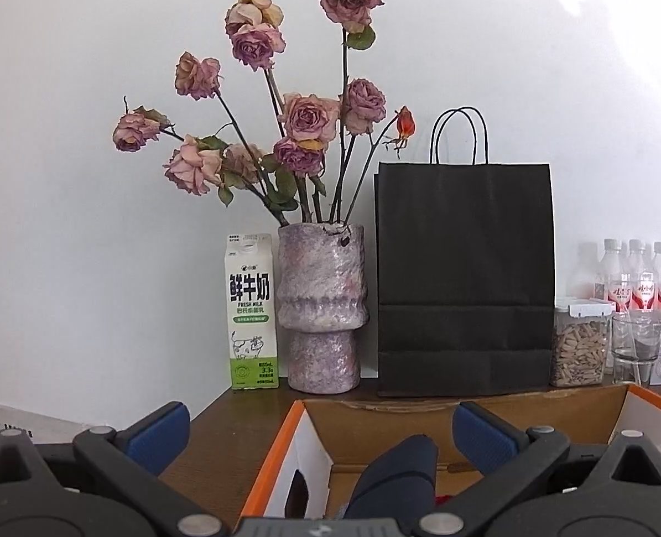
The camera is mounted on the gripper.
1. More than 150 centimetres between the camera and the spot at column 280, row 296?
No
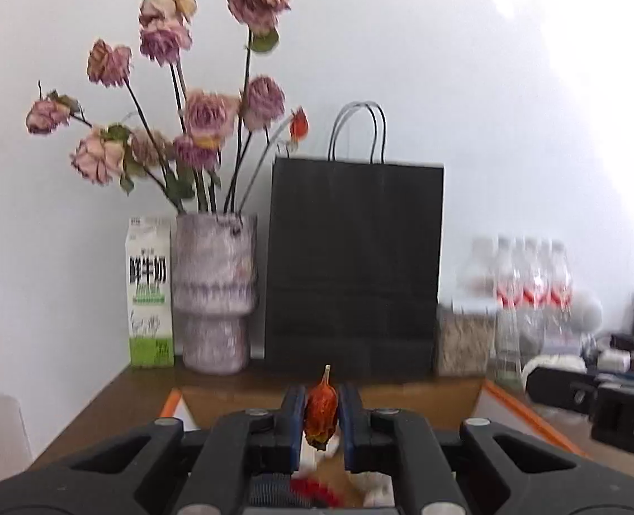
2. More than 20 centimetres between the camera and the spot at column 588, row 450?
Yes
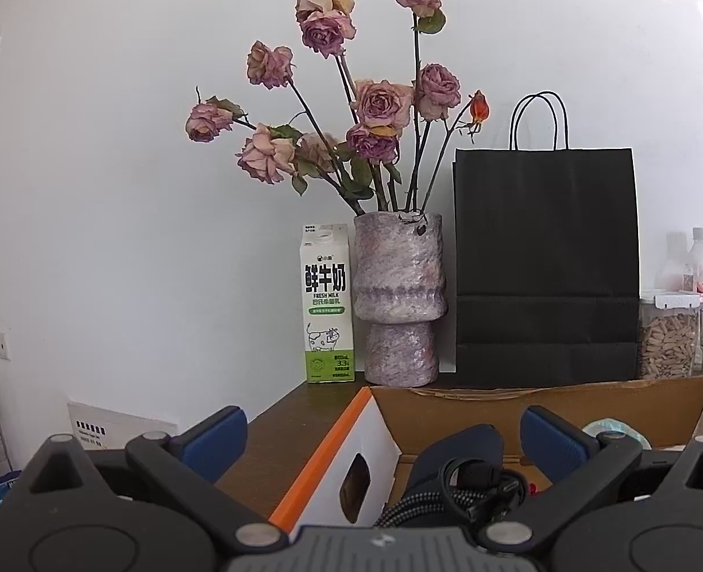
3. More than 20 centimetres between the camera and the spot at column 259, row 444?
Yes
